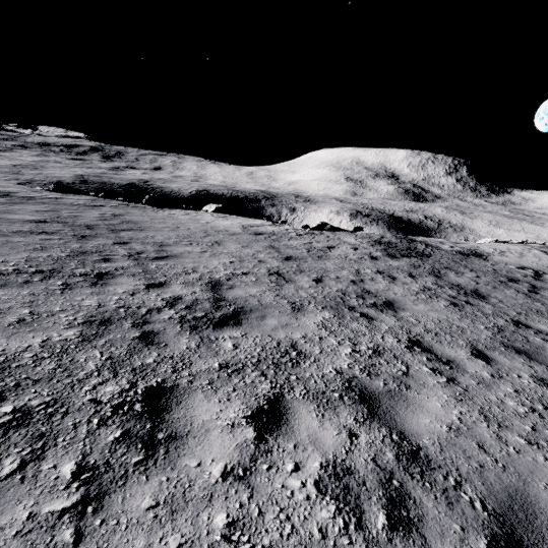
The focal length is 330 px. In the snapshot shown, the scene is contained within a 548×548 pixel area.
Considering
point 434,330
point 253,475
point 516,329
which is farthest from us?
point 516,329

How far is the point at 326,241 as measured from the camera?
15548 mm

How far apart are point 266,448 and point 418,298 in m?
7.16

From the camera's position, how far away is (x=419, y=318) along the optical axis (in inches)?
266

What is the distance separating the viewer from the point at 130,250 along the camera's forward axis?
28.9 ft

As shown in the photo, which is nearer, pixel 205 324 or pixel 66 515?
pixel 66 515

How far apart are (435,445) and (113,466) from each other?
104 inches

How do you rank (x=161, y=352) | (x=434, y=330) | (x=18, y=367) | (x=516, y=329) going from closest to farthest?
(x=18, y=367)
(x=161, y=352)
(x=434, y=330)
(x=516, y=329)

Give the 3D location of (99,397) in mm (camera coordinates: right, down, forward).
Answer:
(-1538, 1087, 2854)

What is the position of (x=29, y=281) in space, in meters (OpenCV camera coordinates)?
(-3.90, 0.12, 5.23)

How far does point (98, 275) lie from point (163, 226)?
7.64 m

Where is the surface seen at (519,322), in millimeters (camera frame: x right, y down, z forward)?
(5763, 1155, 7593)

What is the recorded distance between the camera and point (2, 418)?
242 centimetres

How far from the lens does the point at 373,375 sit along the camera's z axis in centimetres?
401

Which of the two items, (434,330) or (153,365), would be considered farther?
(434,330)

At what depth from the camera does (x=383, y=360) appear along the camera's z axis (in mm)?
4494

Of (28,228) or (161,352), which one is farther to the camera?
(28,228)

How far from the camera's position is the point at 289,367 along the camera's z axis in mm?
3916

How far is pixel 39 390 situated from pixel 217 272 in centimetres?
513

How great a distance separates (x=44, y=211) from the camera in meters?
12.5

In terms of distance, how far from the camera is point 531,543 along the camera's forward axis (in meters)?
2.08

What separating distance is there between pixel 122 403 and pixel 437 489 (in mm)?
2625

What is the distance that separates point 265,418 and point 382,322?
3.88 meters
